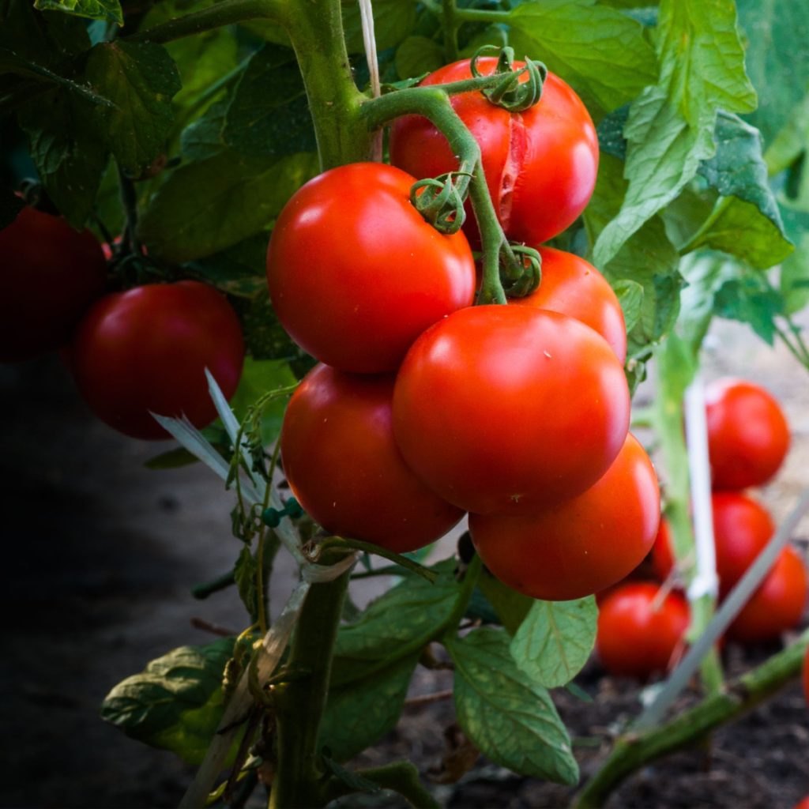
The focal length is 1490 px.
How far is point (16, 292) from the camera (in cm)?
60.0
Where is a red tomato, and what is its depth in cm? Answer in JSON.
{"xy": [509, 408], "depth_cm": 44.3}
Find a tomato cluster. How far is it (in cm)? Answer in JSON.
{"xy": [461, 363], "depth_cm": 44.2}
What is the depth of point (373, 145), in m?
0.51
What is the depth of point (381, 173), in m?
0.47
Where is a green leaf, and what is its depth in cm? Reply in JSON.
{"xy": [220, 203], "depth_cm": 64.1}
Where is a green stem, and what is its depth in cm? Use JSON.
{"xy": [468, 161], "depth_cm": 45.7}
